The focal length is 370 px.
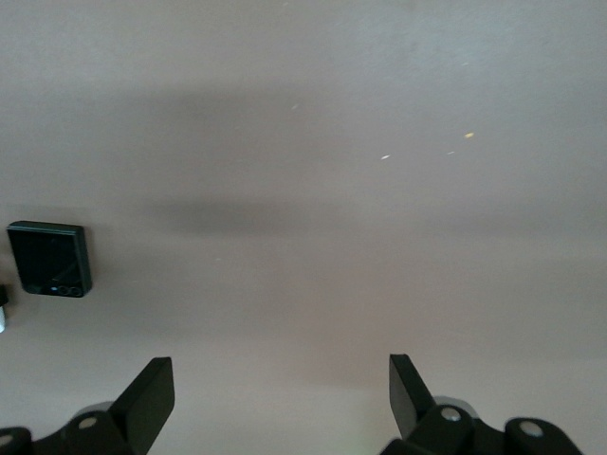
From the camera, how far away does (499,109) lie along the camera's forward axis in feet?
1.099

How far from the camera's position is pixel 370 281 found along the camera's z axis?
1.342 feet

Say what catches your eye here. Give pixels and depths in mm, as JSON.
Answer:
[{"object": "phone", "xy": [50, 258], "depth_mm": 393}]

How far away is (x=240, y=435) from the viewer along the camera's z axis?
51.1cm

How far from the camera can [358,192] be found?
370mm

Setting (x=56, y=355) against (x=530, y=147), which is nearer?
(x=530, y=147)

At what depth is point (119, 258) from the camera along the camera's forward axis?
407mm

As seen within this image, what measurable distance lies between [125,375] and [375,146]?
423 millimetres

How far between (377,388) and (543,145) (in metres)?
0.339

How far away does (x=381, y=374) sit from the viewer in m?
0.461

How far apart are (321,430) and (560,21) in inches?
20.89

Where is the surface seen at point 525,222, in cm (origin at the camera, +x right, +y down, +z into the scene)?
(22.8, -0.7, 37.7)

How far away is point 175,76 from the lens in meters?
0.332

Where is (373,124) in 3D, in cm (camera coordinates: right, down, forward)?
(6.3, -9.8, 34.4)

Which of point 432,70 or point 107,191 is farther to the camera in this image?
point 107,191

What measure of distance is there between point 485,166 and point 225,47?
0.876 feet

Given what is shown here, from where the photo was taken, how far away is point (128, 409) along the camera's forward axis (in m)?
0.113

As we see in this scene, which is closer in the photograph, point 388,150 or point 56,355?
point 388,150
